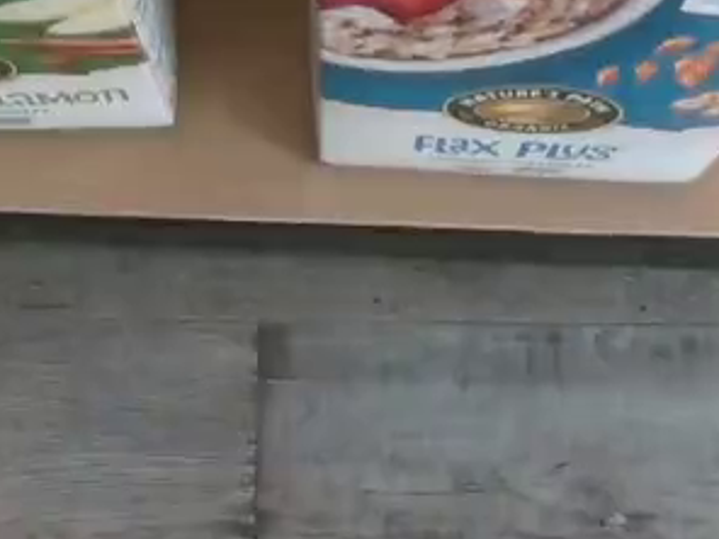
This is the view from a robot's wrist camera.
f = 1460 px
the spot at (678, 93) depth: 39.9 centimeters
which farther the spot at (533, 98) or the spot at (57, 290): the spot at (57, 290)
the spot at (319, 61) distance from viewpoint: 39.7 centimeters
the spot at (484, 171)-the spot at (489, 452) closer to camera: the spot at (484, 171)
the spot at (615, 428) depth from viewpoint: 56.6 centimeters
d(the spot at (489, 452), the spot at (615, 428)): 4.9 centimeters
